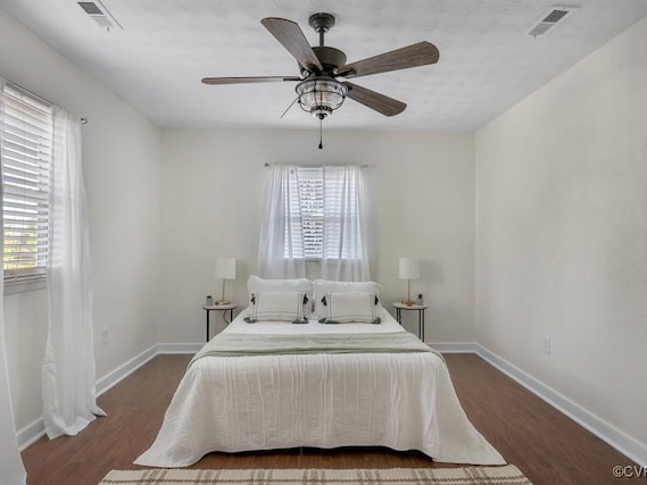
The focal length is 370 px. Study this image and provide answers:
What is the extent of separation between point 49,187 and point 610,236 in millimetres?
3705

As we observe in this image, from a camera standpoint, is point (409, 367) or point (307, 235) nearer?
point (409, 367)

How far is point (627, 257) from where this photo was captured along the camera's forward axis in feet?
7.71

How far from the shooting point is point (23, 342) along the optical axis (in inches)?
91.6

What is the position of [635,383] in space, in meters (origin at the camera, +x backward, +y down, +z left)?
(-2.27, 0.85, -1.88)

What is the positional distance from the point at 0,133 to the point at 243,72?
62.6 inches

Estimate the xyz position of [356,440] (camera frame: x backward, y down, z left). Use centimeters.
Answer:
(-229, 121, -20)

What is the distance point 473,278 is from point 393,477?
2910mm

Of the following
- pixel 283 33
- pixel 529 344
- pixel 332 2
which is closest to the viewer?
pixel 283 33

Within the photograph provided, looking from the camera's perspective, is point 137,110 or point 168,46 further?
point 137,110

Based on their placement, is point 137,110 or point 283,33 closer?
point 283,33

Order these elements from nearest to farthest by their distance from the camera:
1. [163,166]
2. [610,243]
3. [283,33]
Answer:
[283,33] → [610,243] → [163,166]

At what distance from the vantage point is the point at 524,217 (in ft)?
11.3

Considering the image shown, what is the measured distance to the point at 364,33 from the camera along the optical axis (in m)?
2.35

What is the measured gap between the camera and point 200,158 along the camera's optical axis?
4.33m

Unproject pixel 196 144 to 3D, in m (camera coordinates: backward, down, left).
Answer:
(-4.33, -1.13, 1.47)

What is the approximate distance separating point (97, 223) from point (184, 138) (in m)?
1.61

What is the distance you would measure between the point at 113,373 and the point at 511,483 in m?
3.20

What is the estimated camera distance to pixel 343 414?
2.28m

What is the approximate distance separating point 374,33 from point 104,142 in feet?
7.89

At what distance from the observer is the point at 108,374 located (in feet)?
10.8

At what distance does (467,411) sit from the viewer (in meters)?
2.87

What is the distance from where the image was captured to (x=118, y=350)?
11.5 feet
